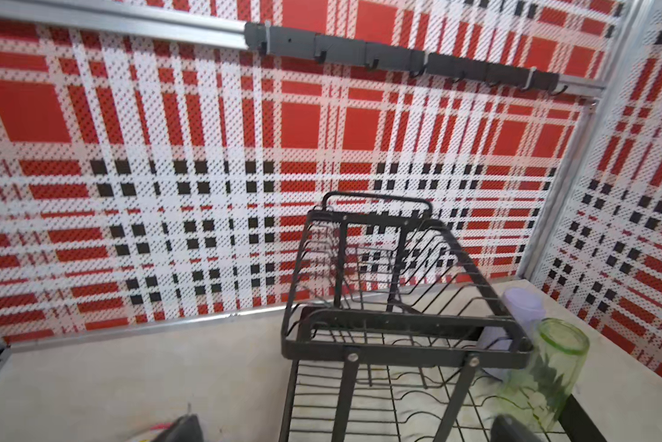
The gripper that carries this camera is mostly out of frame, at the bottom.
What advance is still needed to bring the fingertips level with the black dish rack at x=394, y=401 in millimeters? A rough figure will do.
265
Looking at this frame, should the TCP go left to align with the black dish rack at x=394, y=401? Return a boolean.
false
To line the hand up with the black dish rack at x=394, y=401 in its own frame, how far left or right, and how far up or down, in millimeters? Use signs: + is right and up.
(79, -306)
